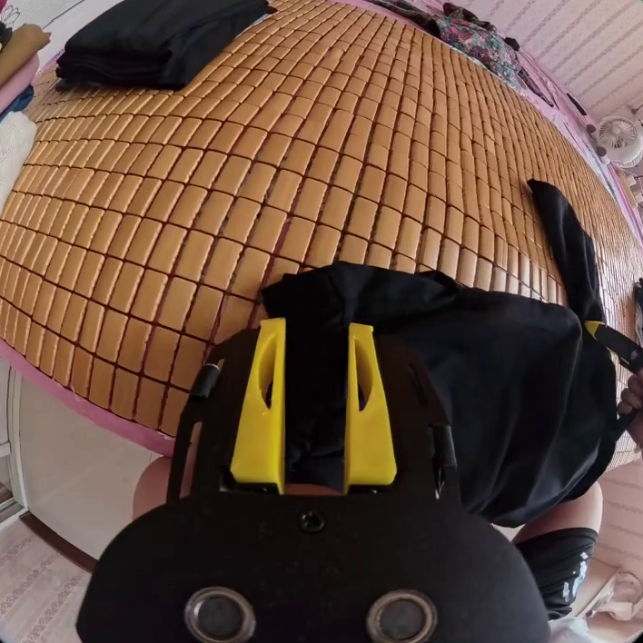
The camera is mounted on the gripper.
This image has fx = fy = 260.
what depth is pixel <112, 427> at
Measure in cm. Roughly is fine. From the viewpoint of this photo, pixel <112, 427> is 16 centimeters away.
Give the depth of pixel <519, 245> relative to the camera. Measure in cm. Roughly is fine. Pixel <519, 245> is at a depth of 25 centimeters.
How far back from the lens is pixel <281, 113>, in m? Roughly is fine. Looking through the camera, pixel <281, 113> is about 0.21 meters away.
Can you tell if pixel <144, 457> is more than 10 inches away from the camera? Yep.
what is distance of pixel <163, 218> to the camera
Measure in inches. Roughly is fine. Pixel <163, 218> has a depth from the camera of 7 inches.
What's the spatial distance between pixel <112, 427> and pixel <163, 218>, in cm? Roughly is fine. The distance separating pixel <112, 427> and pixel <163, 218> is roughly 18 centimeters.
